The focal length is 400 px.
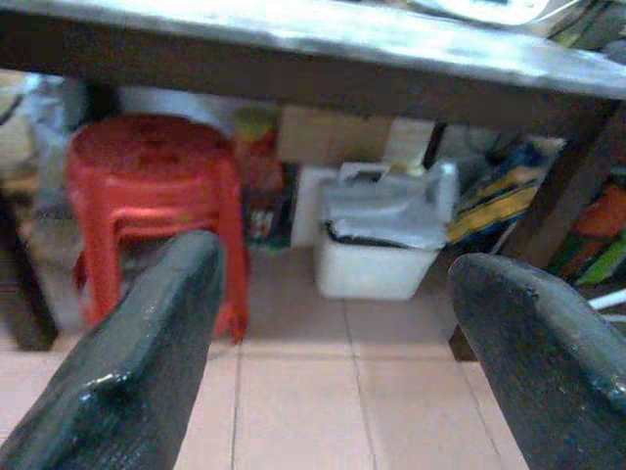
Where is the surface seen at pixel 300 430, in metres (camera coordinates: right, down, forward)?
(-0.031, 0.403, 0.819)

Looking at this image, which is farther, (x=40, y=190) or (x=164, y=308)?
(x=40, y=190)

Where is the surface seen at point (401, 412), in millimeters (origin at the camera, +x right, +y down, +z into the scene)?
(189, 391, 874)

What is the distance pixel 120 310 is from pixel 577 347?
0.244ft

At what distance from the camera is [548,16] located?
3.283ft

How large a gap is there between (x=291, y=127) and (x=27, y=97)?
0.609 metres

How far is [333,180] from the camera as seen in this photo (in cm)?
109.1

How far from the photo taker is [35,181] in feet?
3.371

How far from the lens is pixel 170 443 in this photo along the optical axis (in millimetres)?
71

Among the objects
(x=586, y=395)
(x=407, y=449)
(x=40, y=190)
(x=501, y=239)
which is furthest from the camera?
(x=501, y=239)

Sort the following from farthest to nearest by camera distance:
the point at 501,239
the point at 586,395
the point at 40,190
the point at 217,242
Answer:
the point at 501,239 → the point at 40,190 → the point at 217,242 → the point at 586,395

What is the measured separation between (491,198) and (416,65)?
66.2cm

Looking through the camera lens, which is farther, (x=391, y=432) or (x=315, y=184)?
(x=315, y=184)

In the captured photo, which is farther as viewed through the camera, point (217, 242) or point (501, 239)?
point (501, 239)

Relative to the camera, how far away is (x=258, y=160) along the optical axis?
43.00 inches

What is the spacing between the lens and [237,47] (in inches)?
18.46

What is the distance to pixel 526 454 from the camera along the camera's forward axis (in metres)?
0.075

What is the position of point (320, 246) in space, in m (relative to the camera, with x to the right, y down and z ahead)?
(0.012, 0.029, 1.043)

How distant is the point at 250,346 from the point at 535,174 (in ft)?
2.632

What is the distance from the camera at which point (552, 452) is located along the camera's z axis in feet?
0.222

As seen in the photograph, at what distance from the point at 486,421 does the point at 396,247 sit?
43.9cm

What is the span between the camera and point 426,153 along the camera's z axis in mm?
1229
